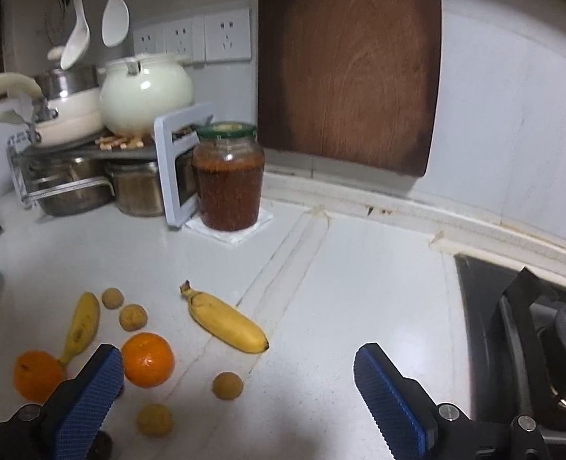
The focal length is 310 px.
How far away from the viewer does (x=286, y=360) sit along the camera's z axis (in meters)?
0.263

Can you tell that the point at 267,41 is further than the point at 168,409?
Yes

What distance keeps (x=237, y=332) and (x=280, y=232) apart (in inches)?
8.66

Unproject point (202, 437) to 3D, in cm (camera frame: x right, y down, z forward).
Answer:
(-5.5, 15.2, 19.0)

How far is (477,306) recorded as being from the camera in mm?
329

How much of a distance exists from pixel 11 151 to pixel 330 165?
0.607 meters

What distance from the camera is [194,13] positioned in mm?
441

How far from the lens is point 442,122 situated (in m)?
0.409

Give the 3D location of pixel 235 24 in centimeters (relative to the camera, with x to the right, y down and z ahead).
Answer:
(-6.4, -34.2, 43.5)

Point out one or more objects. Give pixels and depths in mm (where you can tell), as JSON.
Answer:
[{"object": "oranges", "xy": [36, 375], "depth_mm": 172}, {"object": "dark fruit", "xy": [99, 449], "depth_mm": 150}, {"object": "gas stove", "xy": [564, 351]}]

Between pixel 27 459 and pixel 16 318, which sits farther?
pixel 16 318

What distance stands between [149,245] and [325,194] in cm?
29.2

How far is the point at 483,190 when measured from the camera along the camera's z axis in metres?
0.429

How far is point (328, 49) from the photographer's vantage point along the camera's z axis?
1.296 feet

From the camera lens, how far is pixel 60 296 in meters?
0.303

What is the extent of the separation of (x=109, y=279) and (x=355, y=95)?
41.3cm

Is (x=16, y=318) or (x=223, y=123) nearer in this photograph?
(x=16, y=318)

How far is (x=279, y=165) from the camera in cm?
54.6
